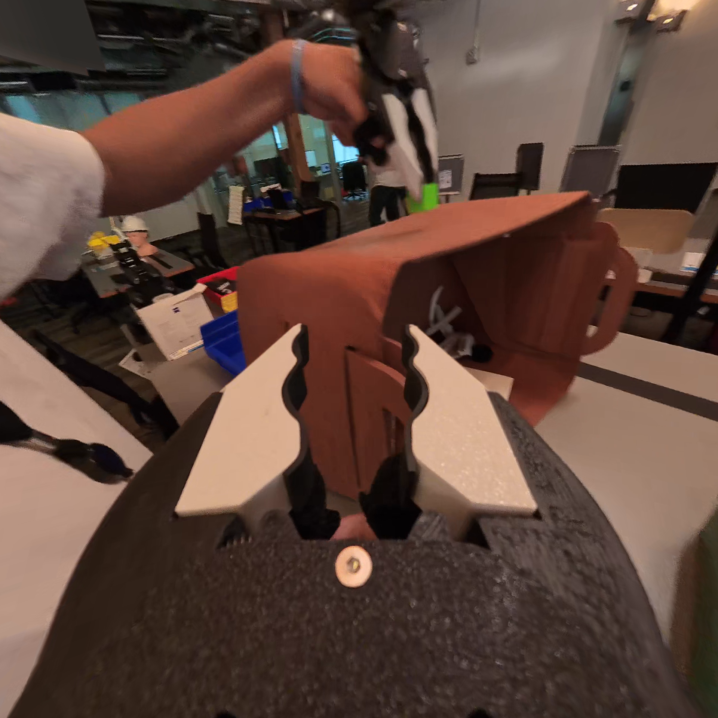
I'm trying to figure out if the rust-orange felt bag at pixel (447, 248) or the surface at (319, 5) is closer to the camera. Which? That's the rust-orange felt bag at pixel (447, 248).
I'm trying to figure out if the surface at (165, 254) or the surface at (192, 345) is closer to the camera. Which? That's the surface at (192, 345).
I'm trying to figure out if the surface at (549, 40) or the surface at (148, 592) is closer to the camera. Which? That's the surface at (148, 592).
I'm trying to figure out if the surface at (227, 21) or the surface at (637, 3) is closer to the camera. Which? That's the surface at (637, 3).
